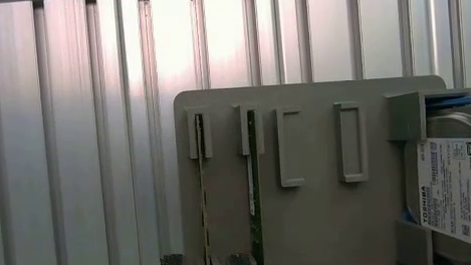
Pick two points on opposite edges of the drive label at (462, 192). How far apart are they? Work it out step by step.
Real size ≈ 6.0 cm
Opposite edges: (462, 139), (462, 239)
Apparent size = 239 - 139 = 100 px
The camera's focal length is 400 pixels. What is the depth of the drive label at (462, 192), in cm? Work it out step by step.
Distance from the camera = focal length * real size / apparent size = 400 * 6.0 / 100 = 24.0 cm
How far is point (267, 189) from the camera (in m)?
0.291
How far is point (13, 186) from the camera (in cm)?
29.7
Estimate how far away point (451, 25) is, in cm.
30.5
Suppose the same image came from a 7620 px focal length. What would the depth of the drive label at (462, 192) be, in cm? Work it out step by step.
Distance from the camera = focal length * real size / apparent size = 7620 * 6.0 / 100 = 457.2 cm
